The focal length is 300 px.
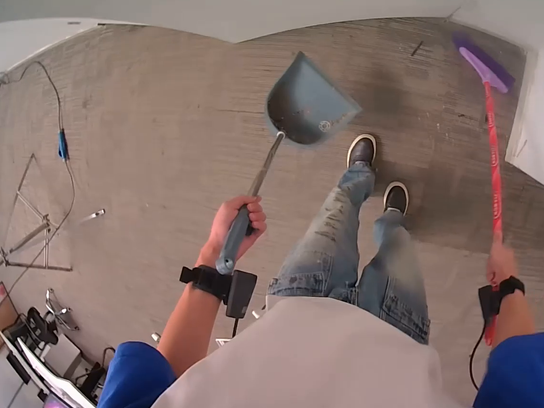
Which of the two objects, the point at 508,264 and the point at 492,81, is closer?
the point at 508,264

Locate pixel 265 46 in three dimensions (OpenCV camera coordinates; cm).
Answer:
(-6.2, -65.5, 112.0)

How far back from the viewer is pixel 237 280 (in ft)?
1.348

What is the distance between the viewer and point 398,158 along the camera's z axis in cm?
114.3

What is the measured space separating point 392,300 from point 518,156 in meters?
0.920

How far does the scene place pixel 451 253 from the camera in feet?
4.015

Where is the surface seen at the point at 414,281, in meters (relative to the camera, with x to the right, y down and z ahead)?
(0.303, 0.167, 0.565)

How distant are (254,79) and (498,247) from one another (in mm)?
1098

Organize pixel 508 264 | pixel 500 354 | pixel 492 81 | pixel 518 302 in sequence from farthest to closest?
pixel 492 81, pixel 508 264, pixel 518 302, pixel 500 354

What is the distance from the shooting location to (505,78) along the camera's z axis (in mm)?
857

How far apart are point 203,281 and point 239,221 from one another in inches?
4.01

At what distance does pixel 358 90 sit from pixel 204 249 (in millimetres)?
961

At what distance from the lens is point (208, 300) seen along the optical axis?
1.297 feet

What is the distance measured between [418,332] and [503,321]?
6.28 inches

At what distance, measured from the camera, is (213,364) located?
23.1cm

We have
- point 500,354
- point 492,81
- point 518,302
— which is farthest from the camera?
point 492,81

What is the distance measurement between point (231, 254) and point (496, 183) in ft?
2.045

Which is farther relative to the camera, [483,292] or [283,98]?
[283,98]

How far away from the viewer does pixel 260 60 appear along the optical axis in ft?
3.777

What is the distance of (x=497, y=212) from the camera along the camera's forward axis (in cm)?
52.4

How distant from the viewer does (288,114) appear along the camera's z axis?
3.131 ft

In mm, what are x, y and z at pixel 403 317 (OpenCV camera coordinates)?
(227, 204, 459)

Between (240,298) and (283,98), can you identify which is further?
(283,98)
